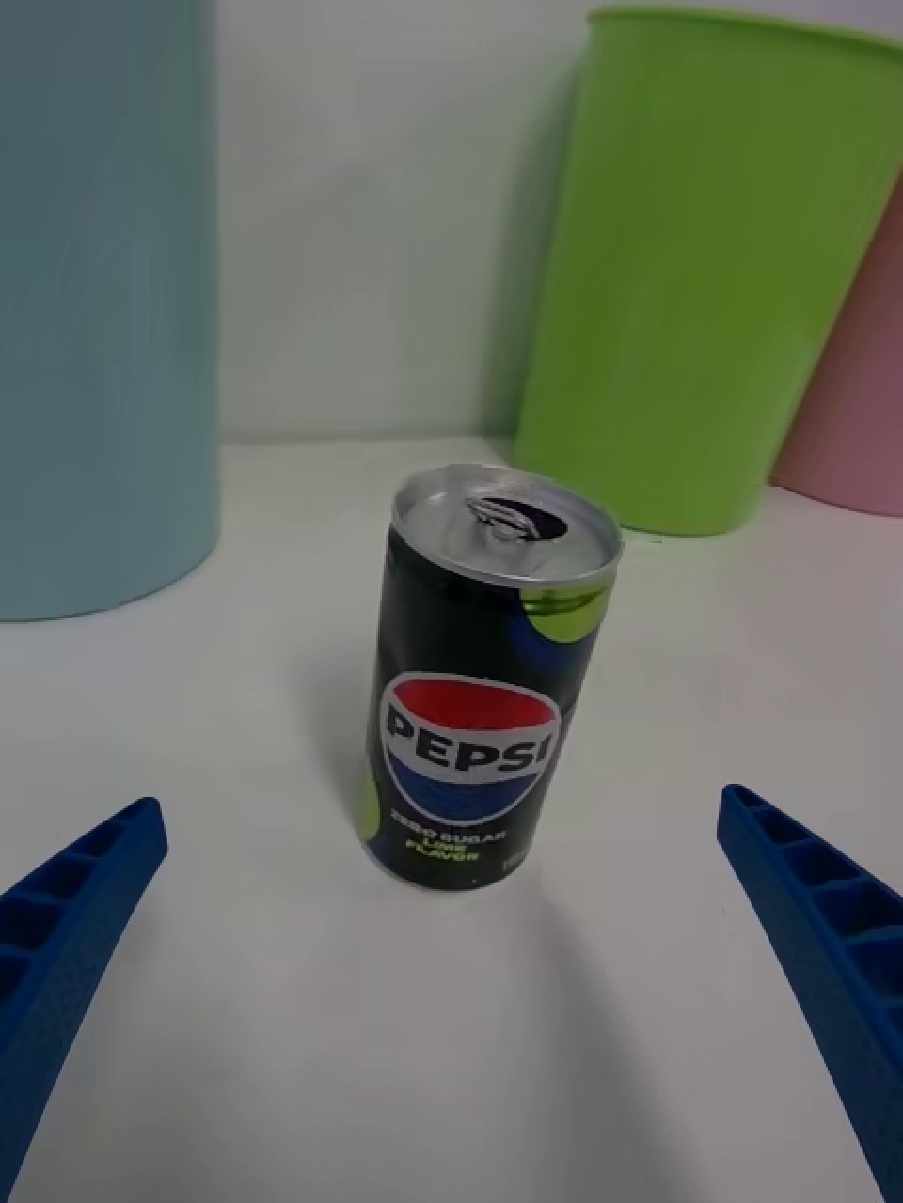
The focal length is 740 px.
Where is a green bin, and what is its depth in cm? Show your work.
Position in the image: (704, 264)
Opposite edges: (550, 246), (843, 299)
Span in pixels = √((843 - 550)² + (299 - 246)²) = 298 px
Real span ≈ 14.4 cm
Depth = focal length · real span / span in pixels = 740 · 14.4 / 298 = 35.8 cm
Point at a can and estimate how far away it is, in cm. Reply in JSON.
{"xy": [484, 688], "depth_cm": 15.9}
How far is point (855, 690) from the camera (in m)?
0.30
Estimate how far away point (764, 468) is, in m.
0.41
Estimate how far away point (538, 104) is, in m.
0.38
